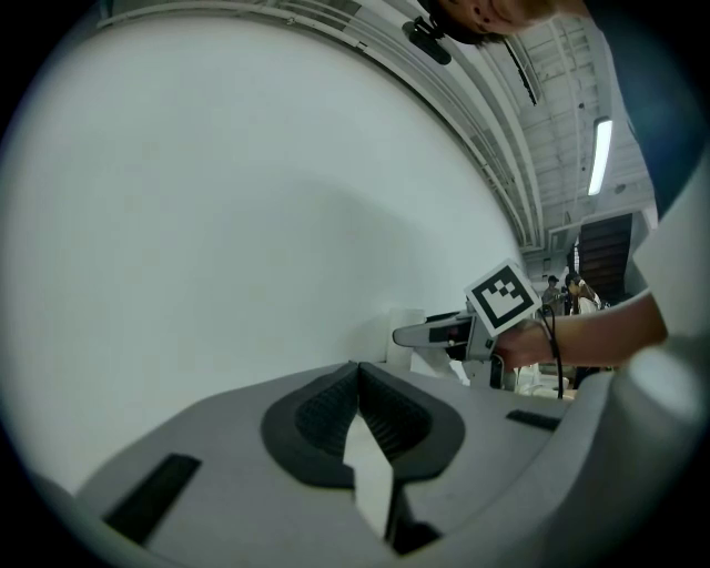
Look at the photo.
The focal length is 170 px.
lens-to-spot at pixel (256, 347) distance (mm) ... 197
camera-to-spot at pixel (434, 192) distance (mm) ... 518
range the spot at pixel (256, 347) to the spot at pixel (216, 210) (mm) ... 200
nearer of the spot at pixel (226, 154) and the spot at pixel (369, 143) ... spot at pixel (226, 154)
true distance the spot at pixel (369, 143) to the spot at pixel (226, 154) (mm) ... 351
